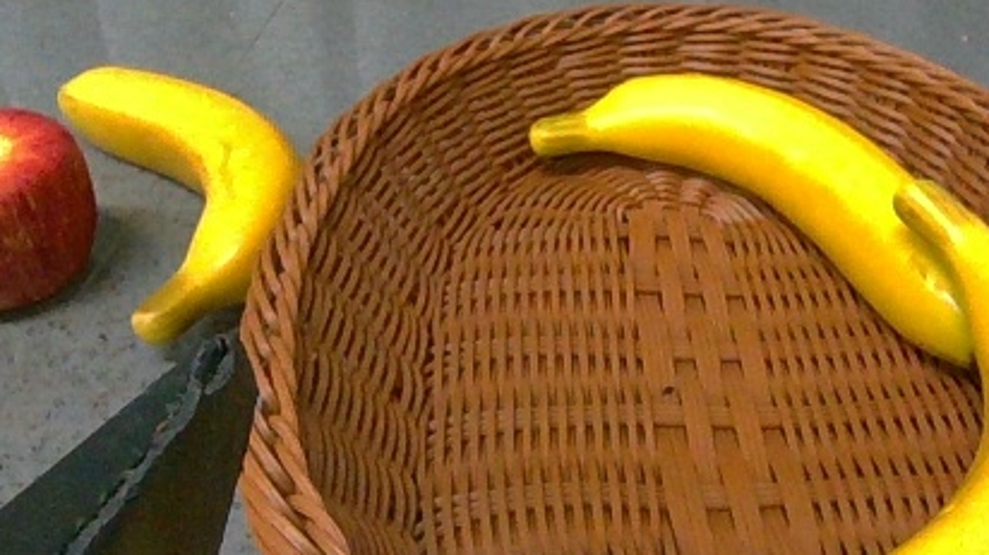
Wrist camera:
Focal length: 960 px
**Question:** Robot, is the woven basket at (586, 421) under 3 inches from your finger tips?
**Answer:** No.

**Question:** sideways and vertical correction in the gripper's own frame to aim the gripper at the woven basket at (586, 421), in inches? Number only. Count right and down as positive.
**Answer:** (0.3, 5.7)

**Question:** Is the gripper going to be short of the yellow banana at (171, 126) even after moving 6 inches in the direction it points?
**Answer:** Yes.

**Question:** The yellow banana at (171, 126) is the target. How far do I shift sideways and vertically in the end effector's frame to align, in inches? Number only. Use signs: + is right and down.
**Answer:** (-6.2, 4.8)

